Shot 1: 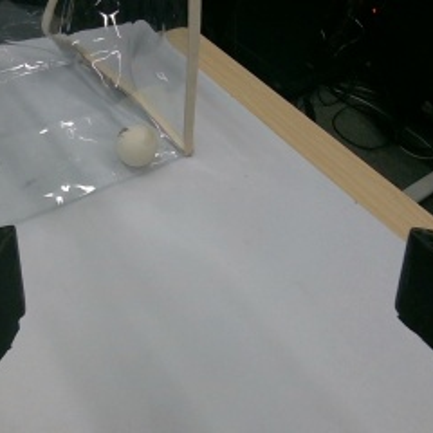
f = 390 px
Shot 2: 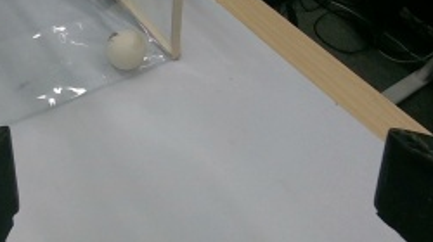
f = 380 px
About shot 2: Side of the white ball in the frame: left.
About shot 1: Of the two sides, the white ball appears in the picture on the left.
